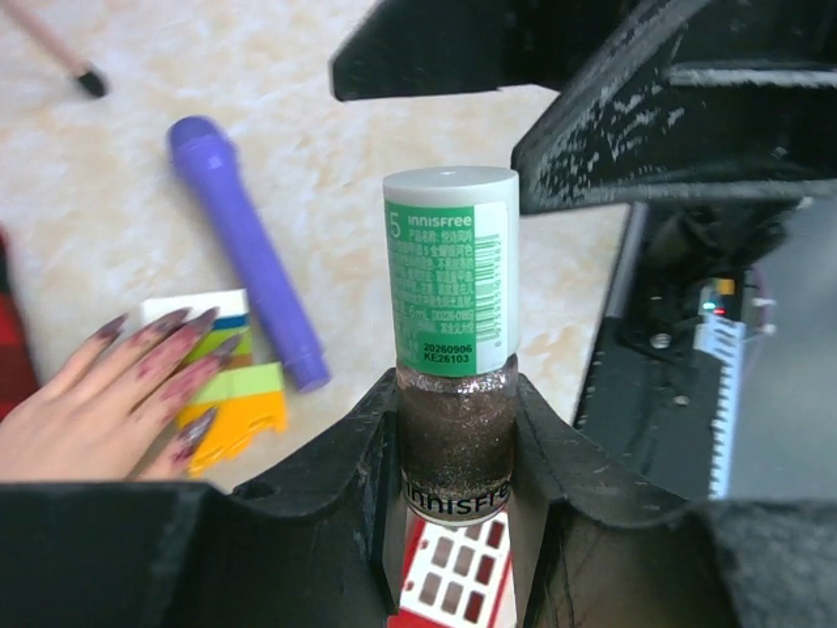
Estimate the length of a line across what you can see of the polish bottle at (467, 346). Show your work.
True size ≈ 2.3 cm
Edge pixels: (395, 346), (518, 346)
Size in the image = 518 − 395 = 123 px
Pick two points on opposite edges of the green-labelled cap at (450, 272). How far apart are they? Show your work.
True size ≈ 2.2 cm
Edge pixels: (390, 274), (518, 270)
Size in the image = √((518 − 390)² + (274 − 270)²) = 128 px
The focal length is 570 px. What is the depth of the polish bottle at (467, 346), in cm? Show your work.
Depth = focal length × true size / size in the image = 570 × 2.3 / 123 = 10.7 cm
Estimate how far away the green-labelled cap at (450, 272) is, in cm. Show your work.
Depth = focal length × true size / size in the image = 570 × 2.2 / 128 = 9.8 cm
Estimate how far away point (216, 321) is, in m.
0.37
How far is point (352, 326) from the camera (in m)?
0.43
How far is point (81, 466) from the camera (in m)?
0.29
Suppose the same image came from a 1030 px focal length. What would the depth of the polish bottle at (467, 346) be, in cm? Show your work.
Depth = focal length × true size / size in the image = 1030 × 2.3 / 123 = 19.3 cm
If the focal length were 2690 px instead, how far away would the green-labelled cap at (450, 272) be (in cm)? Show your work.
Depth = focal length × true size / size in the image = 2690 × 2.2 / 128 = 46.2 cm
